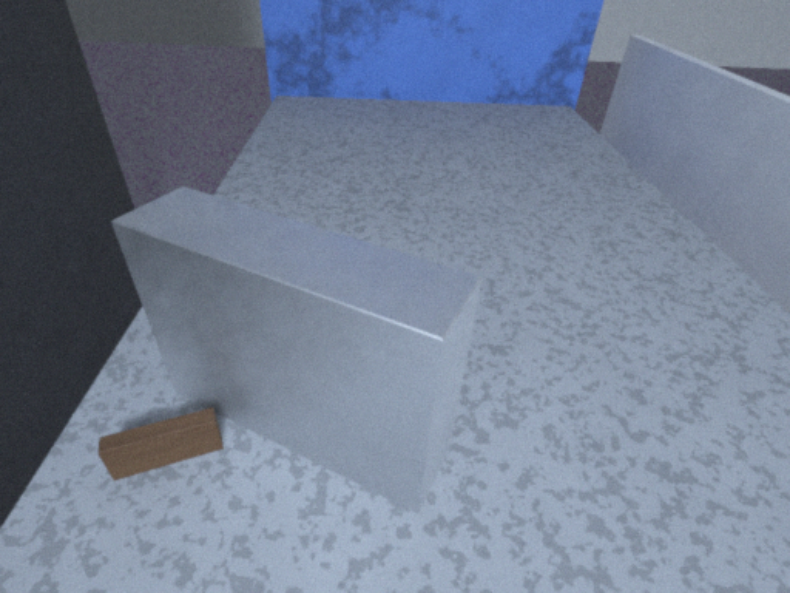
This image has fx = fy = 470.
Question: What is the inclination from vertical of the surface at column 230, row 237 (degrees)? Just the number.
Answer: 90

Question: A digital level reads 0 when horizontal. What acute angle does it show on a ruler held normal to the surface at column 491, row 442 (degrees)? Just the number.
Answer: 90

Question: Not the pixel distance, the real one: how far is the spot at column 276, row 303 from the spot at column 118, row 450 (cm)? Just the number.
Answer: 13.7

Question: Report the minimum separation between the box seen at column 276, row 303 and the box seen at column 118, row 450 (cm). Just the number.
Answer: 1.1

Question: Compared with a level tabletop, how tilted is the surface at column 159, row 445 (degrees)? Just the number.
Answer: 89

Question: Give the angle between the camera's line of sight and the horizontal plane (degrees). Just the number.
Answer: 38

